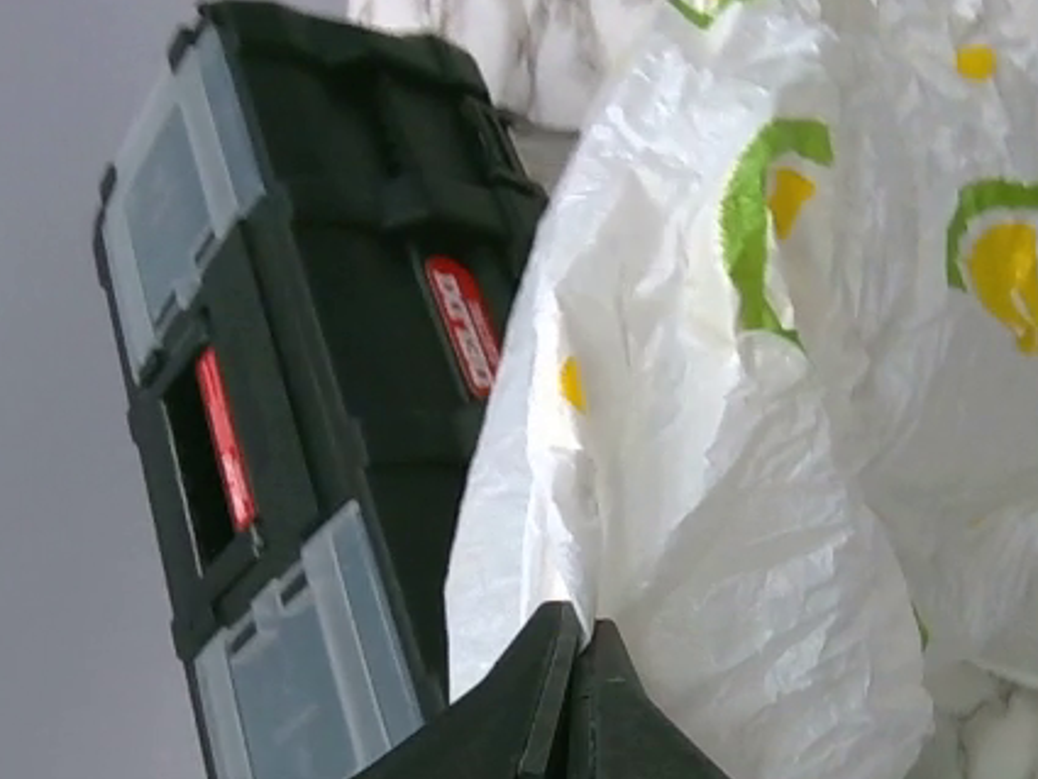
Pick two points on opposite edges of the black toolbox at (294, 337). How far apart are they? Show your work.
True size ≈ 34.5 cm
Opposite edges: (209, 768), (356, 28)
Apparent size = √((356 − 209)² + (768 − 28)²) = 754 px
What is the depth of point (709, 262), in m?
0.16
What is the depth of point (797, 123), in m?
0.17
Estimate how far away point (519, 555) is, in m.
0.16
